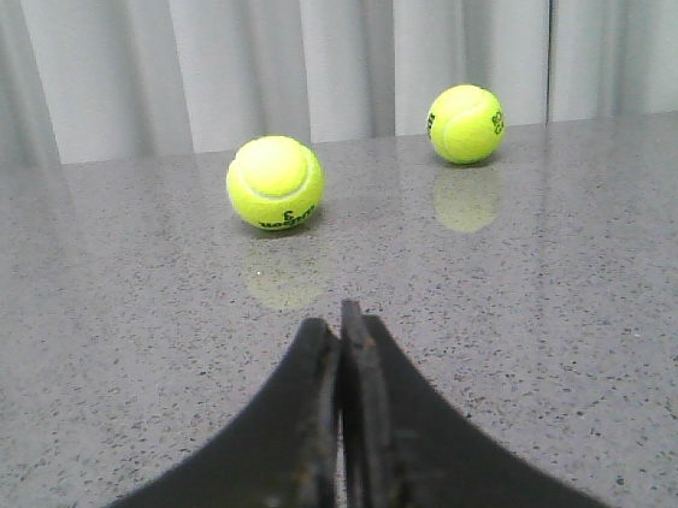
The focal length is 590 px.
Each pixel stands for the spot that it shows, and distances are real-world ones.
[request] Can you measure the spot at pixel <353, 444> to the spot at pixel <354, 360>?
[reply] 1.4 centimetres
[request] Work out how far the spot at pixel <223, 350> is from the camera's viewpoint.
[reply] 29.8 centimetres
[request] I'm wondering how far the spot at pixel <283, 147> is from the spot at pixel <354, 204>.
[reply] 8.8 centimetres
